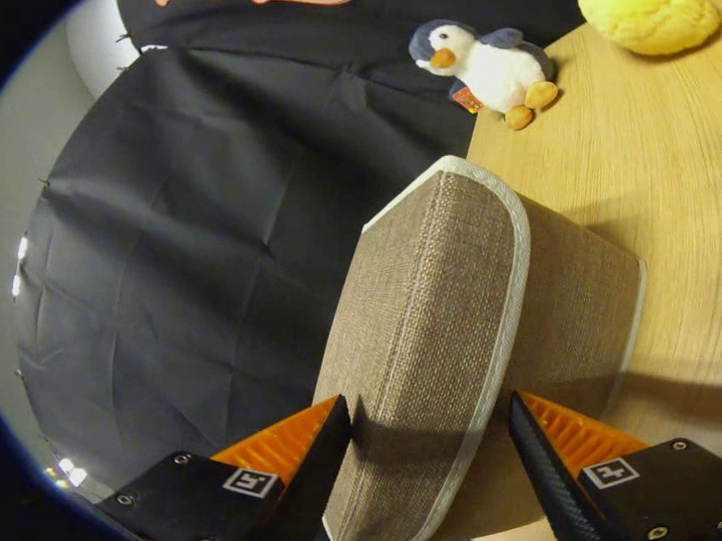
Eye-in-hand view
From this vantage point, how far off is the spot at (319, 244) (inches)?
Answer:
roughly 35.3 in
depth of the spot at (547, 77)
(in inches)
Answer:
roughly 12.9 in
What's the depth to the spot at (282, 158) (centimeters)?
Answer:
roughly 89.9 cm
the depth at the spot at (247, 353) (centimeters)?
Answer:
roughly 86.0 cm
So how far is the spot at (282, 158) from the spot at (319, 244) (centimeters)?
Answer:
roughly 32.0 cm
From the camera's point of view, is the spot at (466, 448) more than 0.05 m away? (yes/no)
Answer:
yes
